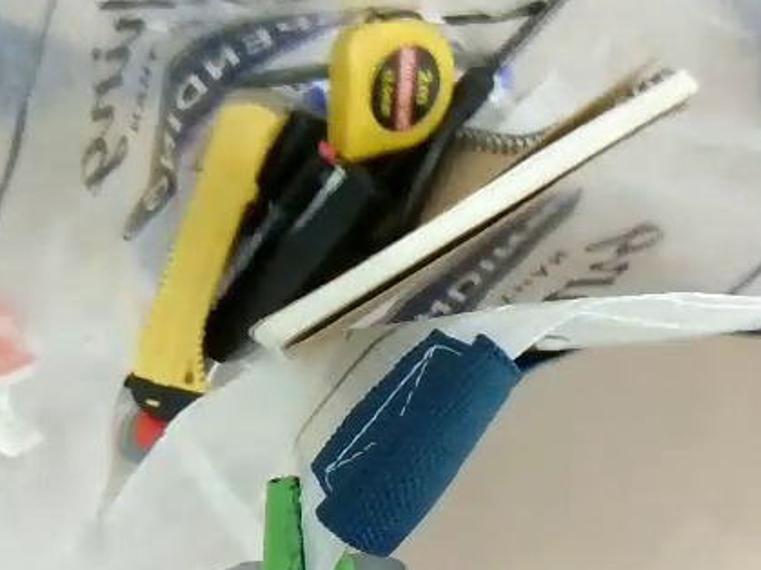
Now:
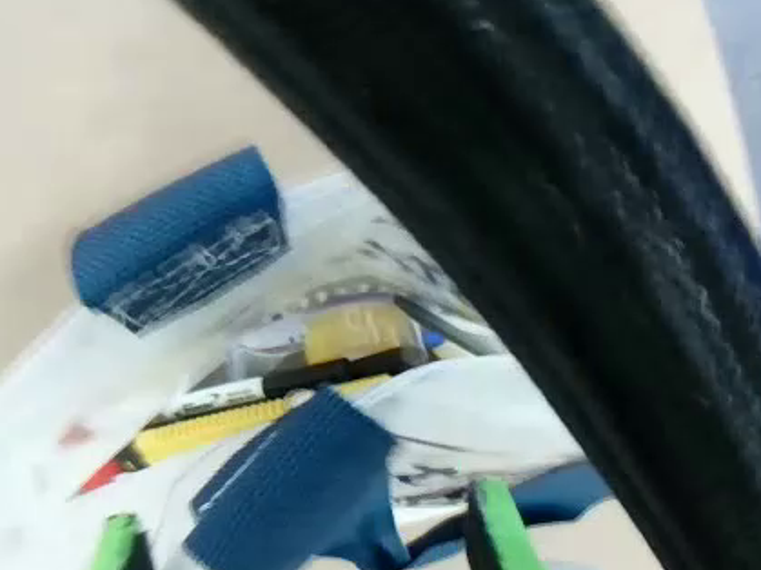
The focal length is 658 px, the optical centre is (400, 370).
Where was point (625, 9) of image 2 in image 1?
out of view
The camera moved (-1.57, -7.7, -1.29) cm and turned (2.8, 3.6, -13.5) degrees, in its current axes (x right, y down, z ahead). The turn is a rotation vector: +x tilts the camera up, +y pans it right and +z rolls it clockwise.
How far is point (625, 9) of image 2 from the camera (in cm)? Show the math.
Match in image 1: out of view, so can't triangulate
Depth ≈ 37.4 cm
